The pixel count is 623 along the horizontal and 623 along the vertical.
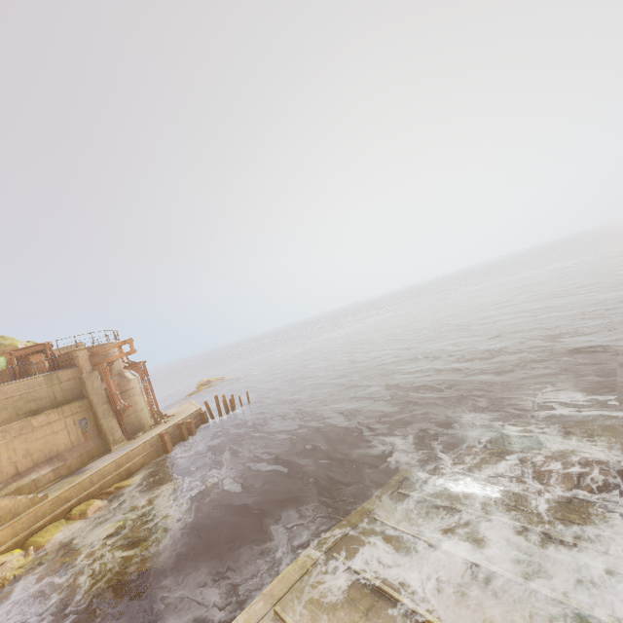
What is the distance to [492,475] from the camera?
30.8 feet

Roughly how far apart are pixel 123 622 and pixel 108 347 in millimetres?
16273

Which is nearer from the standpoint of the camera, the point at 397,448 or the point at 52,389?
the point at 397,448

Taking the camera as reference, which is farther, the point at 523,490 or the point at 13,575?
the point at 13,575

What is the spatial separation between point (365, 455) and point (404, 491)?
15.3 ft

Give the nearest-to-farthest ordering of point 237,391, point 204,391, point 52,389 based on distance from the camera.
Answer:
point 52,389 < point 237,391 < point 204,391

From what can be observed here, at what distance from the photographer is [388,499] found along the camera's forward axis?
9.53 meters

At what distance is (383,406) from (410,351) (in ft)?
47.5

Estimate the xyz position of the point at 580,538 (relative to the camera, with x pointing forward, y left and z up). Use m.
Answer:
(6.48, -5.60, -4.73)

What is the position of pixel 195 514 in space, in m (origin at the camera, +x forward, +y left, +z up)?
(13.12, 4.90, -8.55)

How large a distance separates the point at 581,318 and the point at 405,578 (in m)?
27.3

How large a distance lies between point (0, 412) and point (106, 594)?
12134mm

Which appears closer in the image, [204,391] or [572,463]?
[572,463]

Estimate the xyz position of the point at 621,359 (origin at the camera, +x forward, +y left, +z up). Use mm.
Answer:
(15688, -15614, -2427)

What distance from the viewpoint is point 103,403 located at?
20.7m

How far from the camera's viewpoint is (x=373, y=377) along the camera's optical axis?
27.5 metres

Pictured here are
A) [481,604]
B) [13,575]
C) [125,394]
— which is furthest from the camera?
[125,394]

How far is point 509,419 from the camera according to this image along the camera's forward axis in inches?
509

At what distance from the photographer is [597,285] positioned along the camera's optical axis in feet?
119

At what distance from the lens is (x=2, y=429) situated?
52.0 ft

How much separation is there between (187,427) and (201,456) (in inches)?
119

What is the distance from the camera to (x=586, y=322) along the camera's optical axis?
23.6 meters

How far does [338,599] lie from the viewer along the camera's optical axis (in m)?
6.65
